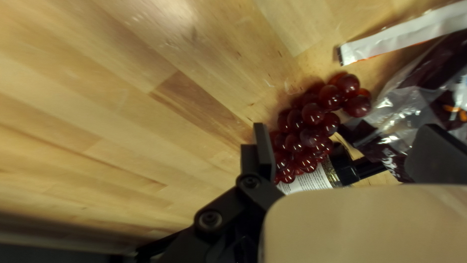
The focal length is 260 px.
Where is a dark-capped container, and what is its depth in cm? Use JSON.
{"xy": [307, 181], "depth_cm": 28.6}
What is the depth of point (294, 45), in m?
0.185
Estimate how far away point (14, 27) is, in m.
0.151
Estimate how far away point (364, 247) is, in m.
0.062
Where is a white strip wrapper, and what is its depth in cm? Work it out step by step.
Location: (403, 36)
Edges: (400, 23), (408, 46)
Span in the image = √((408 - 400)² + (46 - 23)²) = 24 px
Real span ≈ 1.7 cm
Depth = focal length · real span / span in the image = 260 · 1.7 / 24 = 18.4 cm
